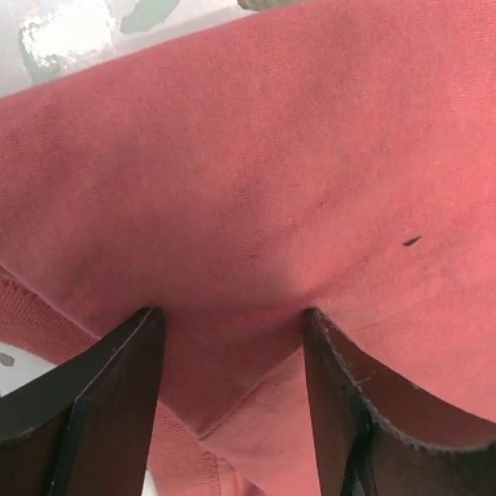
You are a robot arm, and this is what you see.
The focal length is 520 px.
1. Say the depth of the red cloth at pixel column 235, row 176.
around 14.1 cm
